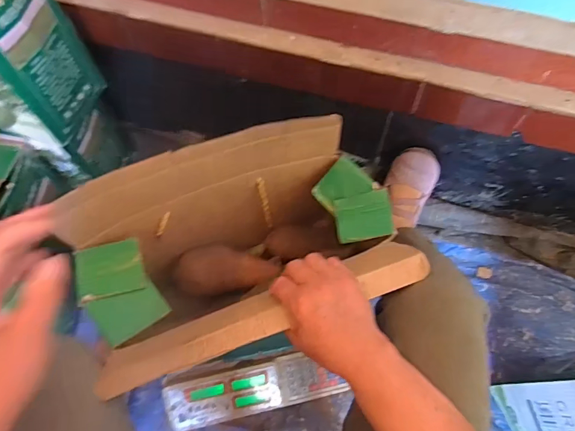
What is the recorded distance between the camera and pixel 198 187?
1.806 feet

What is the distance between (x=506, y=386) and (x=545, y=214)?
13.85 inches

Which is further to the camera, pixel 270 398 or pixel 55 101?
pixel 270 398

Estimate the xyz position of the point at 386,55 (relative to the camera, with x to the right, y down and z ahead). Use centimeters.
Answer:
(13.6, -21.8, 55.8)

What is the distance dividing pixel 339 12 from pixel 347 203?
0.247 m

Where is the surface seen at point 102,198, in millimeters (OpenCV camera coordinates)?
(-205, -19, 487)

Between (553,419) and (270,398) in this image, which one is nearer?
(553,419)

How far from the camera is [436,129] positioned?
2.473ft

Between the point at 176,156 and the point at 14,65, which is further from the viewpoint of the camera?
the point at 14,65

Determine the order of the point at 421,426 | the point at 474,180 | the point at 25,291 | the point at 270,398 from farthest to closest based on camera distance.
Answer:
1. the point at 474,180
2. the point at 270,398
3. the point at 421,426
4. the point at 25,291

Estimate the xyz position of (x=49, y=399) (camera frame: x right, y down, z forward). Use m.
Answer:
(-0.184, 0.144, 0.345)

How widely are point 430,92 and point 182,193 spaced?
472 millimetres

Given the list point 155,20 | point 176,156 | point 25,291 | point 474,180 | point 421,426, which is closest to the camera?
point 25,291

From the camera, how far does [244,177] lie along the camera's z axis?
561mm

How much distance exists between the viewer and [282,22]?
559mm

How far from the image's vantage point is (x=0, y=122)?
63.7 cm

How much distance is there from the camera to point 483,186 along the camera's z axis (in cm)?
80.7

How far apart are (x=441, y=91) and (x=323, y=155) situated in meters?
0.312

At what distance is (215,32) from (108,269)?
35.6cm

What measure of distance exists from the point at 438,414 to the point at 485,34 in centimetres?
44.4

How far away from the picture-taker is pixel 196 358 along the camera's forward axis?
0.401 m

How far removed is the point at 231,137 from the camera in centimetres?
48.2

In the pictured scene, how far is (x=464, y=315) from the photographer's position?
408 millimetres
